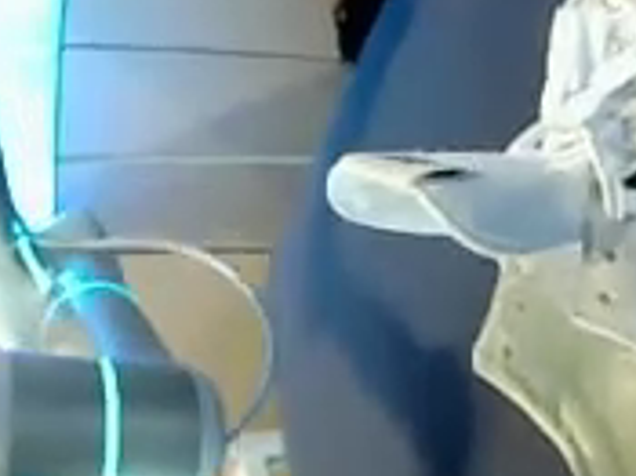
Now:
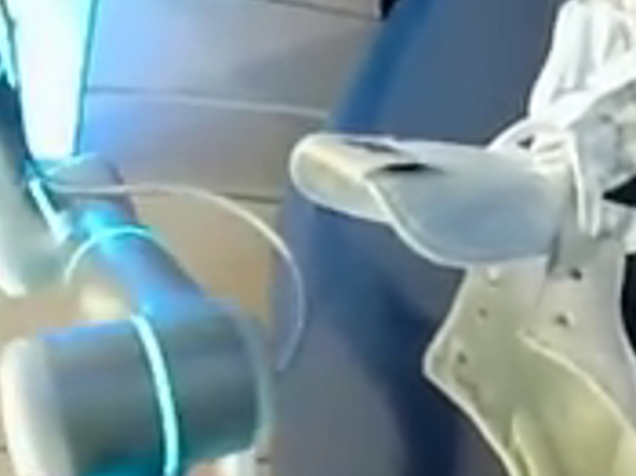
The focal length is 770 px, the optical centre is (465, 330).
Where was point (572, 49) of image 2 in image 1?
[572, 53]
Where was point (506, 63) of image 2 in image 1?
[489, 80]
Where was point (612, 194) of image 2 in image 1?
[630, 181]
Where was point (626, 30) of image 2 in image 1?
[619, 31]
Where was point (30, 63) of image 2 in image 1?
[6, 134]
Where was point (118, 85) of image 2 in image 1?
[89, 152]
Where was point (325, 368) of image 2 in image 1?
[337, 404]
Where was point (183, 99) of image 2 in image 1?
[155, 160]
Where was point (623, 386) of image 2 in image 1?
out of view
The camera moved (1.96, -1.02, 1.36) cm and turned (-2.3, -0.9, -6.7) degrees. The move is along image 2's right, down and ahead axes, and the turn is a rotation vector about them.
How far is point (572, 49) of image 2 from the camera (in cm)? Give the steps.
In image 1: (572, 53)
Lens distortion: too large to triangulate
Depth: about 25.0 cm
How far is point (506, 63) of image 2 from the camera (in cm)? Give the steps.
In image 1: (489, 80)
Lens distortion: too large to triangulate
Depth: about 48.3 cm
